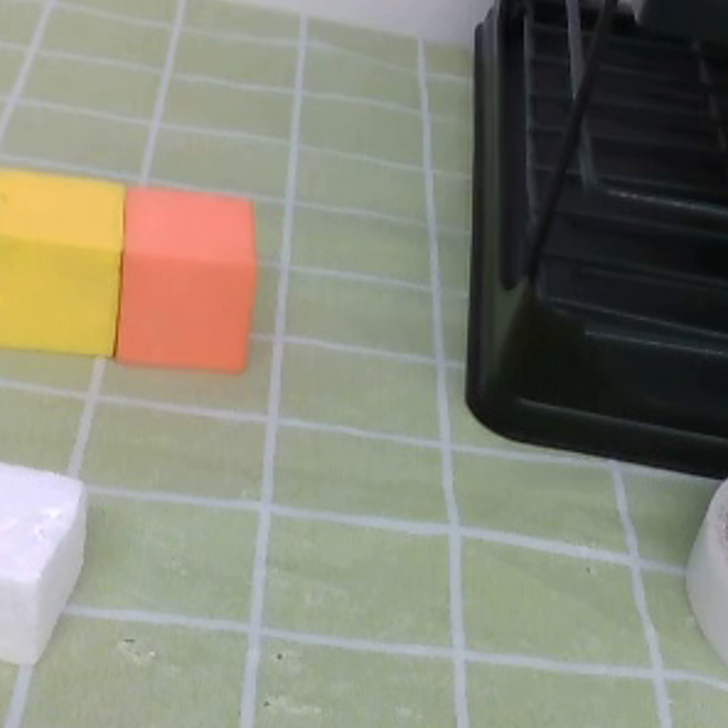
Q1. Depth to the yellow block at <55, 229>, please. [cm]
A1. It's about 41.3 centimeters away.

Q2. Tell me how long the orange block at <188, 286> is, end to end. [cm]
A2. I'd put the orange block at <188, 286> at 5.1 centimeters.

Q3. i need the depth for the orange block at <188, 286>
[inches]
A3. Estimated at 16.5 inches.

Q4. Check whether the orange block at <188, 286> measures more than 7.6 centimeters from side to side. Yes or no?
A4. no

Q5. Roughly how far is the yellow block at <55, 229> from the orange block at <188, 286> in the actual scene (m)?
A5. Approximately 0.039 meters.

